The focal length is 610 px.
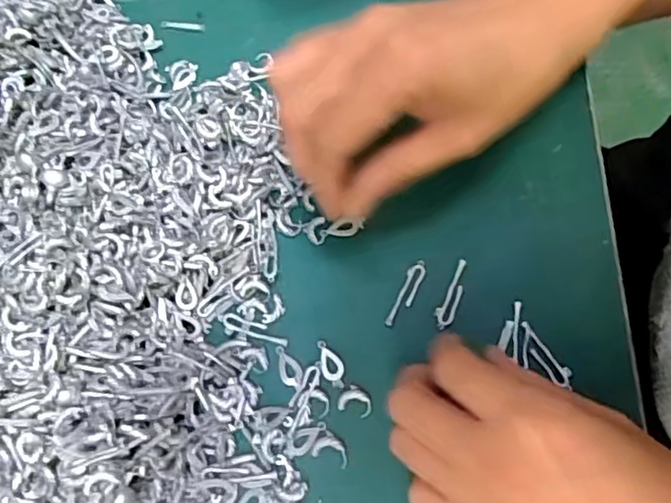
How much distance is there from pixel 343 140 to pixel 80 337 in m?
0.15

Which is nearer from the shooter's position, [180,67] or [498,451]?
[498,451]

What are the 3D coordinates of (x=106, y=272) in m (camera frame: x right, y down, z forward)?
(-0.100, 0.009, 0.267)

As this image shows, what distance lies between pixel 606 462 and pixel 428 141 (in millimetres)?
126

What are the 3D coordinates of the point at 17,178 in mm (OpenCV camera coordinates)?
(-151, -35, 293)

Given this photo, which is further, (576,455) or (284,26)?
(284,26)

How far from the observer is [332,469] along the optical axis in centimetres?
26.1

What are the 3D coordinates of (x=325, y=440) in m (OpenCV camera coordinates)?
(-0.004, 0.081, 0.264)

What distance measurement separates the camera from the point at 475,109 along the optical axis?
0.738 ft

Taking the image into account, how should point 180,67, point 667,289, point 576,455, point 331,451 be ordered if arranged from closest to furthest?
point 576,455, point 331,451, point 667,289, point 180,67

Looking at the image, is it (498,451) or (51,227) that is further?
(51,227)

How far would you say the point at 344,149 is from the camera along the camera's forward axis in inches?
8.91

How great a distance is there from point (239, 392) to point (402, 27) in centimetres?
16.2

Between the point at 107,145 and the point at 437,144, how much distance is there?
165 millimetres

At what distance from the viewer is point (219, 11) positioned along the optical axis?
1.128 ft

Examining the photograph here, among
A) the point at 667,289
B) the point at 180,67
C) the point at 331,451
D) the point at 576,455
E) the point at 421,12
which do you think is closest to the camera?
the point at 576,455

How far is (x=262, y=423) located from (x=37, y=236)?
133 mm

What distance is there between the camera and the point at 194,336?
278mm

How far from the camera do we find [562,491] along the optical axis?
0.19 meters

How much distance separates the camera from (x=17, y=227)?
29.0 cm

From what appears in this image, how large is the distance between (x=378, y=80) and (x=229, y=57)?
0.485 ft

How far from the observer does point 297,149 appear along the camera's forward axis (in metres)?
0.23

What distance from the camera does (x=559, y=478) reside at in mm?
189
